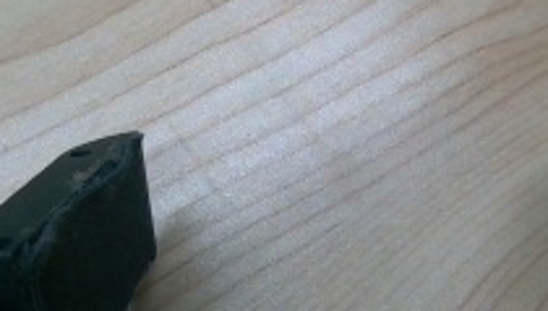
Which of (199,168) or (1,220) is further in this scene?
(199,168)

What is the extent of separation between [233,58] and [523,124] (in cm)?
6.0

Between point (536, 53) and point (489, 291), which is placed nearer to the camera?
point (489, 291)

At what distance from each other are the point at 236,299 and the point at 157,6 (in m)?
0.067

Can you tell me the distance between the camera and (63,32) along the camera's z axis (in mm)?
126

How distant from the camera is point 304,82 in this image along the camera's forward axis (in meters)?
0.115

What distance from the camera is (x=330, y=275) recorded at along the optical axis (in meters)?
0.097

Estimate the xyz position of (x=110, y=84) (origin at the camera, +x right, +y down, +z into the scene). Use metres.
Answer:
(-0.032, -0.014, 0.119)

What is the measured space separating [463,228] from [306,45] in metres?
0.050

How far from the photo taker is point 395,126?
10.9cm

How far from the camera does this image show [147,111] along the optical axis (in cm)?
11.6

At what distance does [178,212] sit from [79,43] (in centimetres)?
4.5

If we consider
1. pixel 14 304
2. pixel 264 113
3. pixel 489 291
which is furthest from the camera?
pixel 264 113

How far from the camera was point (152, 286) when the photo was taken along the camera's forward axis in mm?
99

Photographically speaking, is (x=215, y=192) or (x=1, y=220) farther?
(x=215, y=192)

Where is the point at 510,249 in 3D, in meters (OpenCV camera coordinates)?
(0.042, 0.017, 0.096)

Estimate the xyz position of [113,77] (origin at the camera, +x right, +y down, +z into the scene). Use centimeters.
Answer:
(-3.2, -1.6, 12.0)

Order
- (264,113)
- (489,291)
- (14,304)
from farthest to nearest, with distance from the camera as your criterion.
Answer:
1. (264,113)
2. (489,291)
3. (14,304)

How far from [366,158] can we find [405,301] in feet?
0.092

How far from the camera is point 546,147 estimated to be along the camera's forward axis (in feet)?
0.341

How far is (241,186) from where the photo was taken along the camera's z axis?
10.6 cm

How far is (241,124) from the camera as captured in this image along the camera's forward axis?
4.42 inches
